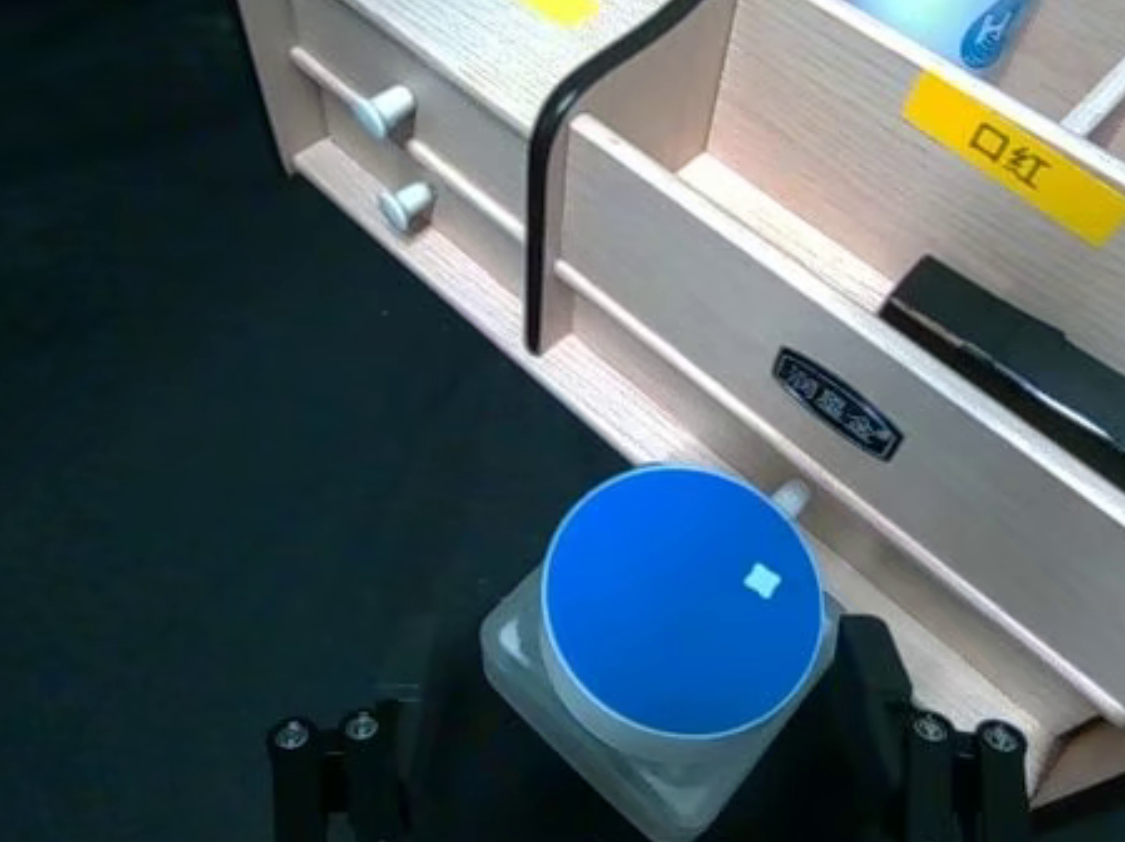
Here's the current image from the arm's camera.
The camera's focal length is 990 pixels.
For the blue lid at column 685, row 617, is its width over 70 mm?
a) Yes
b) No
b

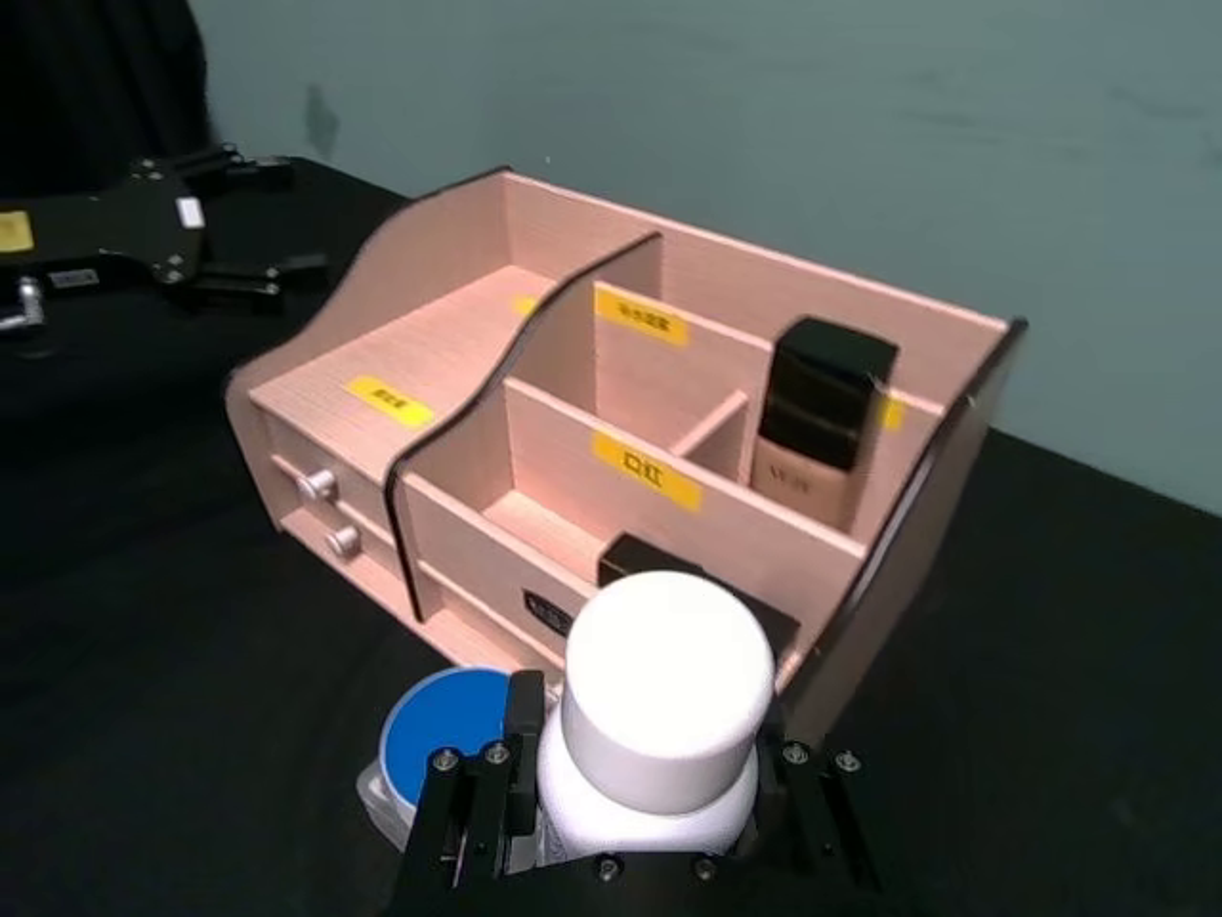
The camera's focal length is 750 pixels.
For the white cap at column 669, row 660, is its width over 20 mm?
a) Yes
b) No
a

